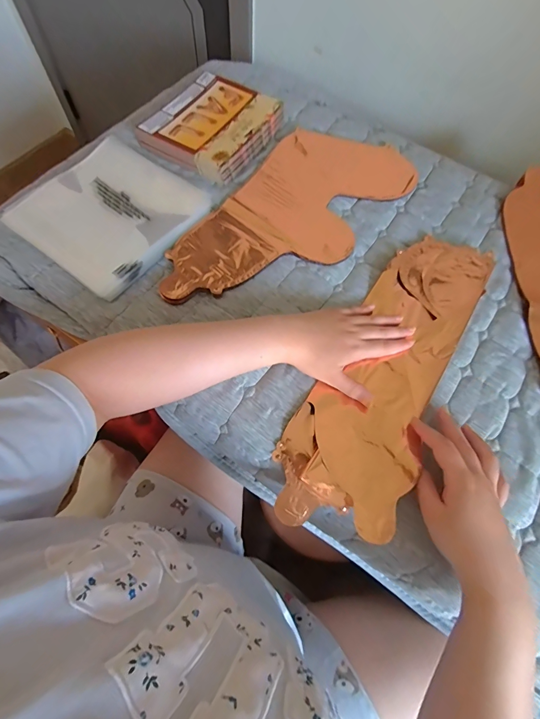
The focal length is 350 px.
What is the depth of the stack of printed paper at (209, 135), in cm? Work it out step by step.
Edges: (135, 135), (282, 104)
True span ≈ 25.1 cm
Apparent span = √((282 − 135)² + (135 − 104)²) = 150 px
Distance = focal length × true span ÷ apparent span = 350 × 25.1 ÷ 150 = 58.6 cm
